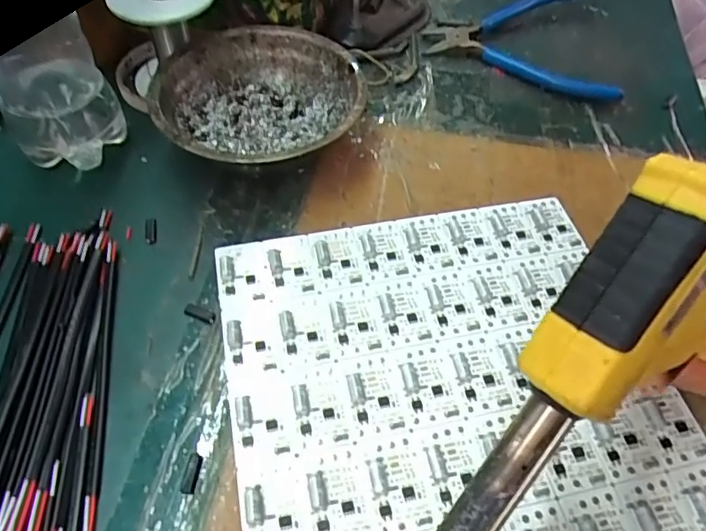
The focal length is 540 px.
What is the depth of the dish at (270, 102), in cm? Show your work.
Edge pixels: (148, 113), (362, 76)
Physical span ≈ 13.8 cm
Span in pixels = √((362 - 148)² + (113 - 76)²) = 217 px
Distance = focal length × physical span / span in pixels = 540 × 13.8 / 217 = 34.3 cm
